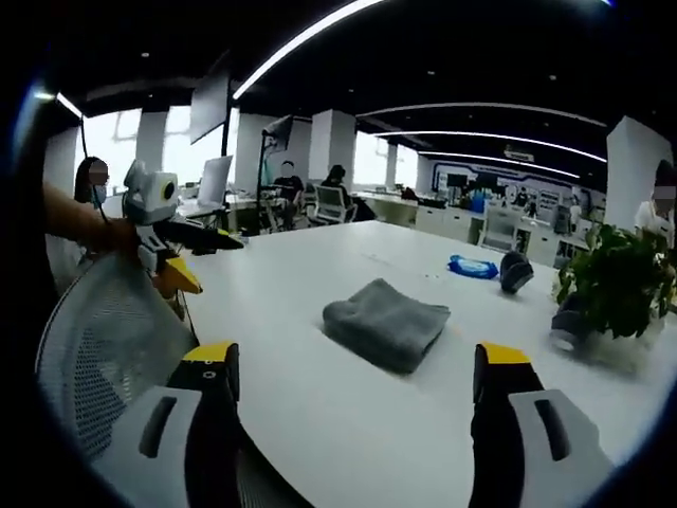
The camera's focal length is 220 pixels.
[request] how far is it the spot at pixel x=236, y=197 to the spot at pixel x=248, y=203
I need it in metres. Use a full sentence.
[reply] The 3D distance between the spot at pixel x=236, y=197 and the spot at pixel x=248, y=203 comes to 0.556 m.
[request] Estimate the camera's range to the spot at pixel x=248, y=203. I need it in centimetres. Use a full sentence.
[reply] The depth of the spot at pixel x=248, y=203 is 219.5 cm.
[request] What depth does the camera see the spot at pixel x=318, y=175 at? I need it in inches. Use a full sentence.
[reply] Measured from the camera, the spot at pixel x=318, y=175 is 185.7 in away.
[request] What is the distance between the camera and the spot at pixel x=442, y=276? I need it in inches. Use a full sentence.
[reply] The camera sees the spot at pixel x=442, y=276 at a depth of 25.2 in.
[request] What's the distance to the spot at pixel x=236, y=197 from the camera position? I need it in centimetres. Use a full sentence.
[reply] In camera coordinates, the spot at pixel x=236, y=197 has a depth of 257.0 cm.
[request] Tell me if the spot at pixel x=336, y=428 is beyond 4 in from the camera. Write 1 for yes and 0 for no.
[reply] 1
